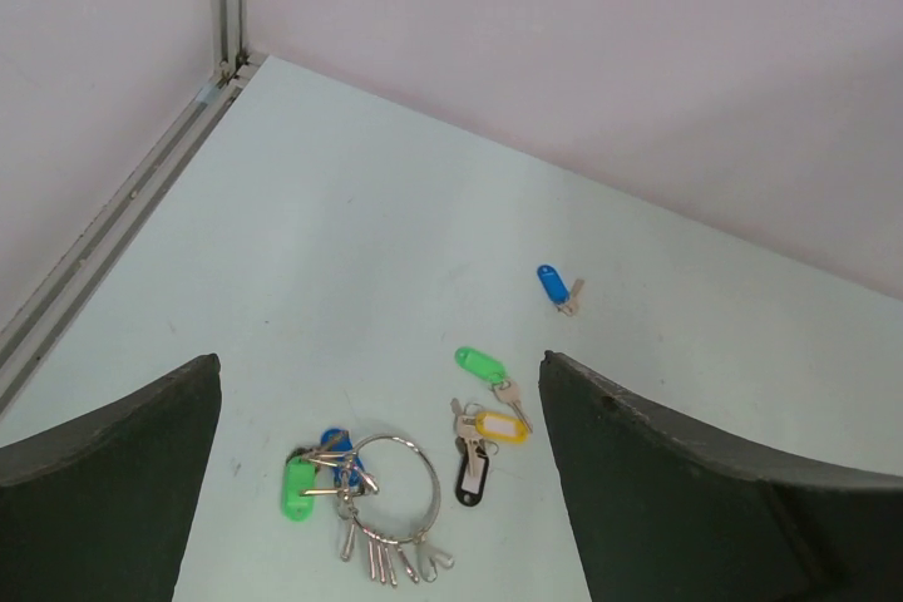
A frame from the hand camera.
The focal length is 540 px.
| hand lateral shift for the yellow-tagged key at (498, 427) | Right 10 cm. |
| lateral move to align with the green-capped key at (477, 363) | Right 9 cm. |
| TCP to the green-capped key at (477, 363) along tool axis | 19 cm. |
